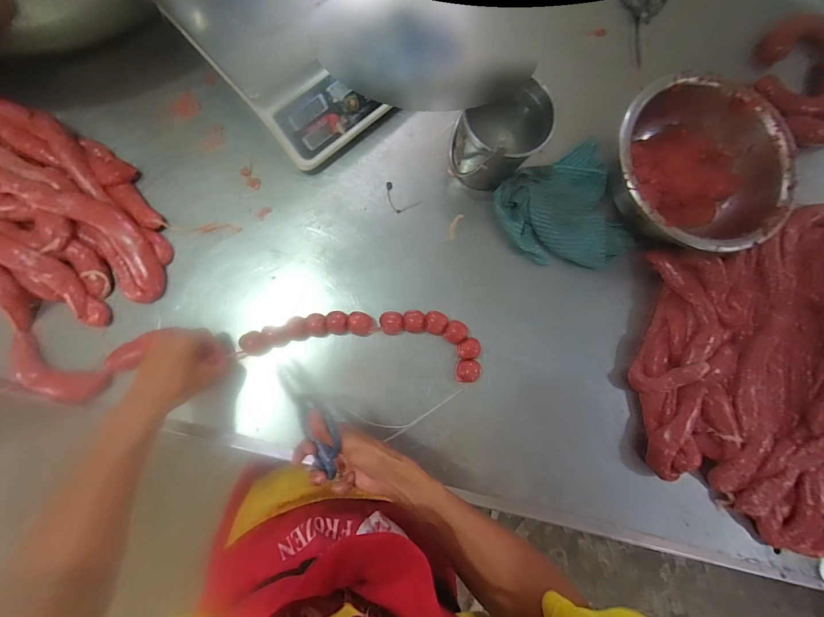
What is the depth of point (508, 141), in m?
0.499
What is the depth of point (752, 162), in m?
0.540
